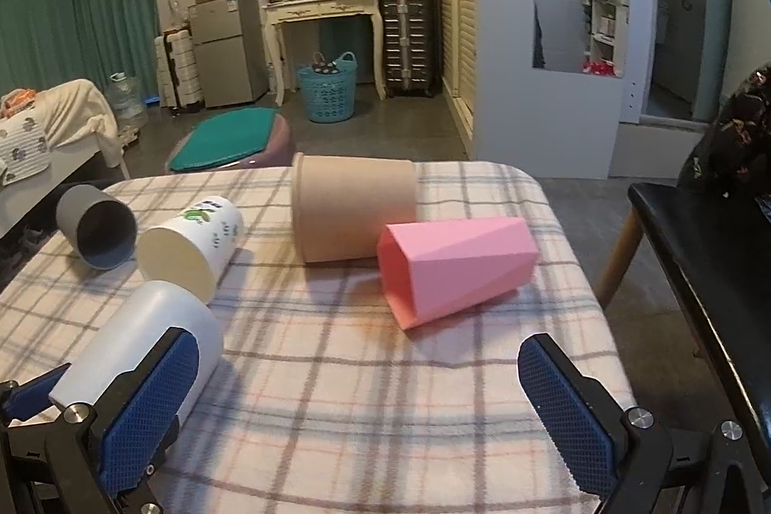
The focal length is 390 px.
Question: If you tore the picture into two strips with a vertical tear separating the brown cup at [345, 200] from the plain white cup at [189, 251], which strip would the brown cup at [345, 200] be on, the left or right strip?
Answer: right

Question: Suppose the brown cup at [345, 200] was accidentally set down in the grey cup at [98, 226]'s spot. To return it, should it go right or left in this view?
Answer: right

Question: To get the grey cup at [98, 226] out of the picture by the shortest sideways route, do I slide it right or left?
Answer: left

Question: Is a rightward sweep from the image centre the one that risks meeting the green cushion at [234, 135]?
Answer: no

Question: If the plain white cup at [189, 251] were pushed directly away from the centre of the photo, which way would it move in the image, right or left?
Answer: left

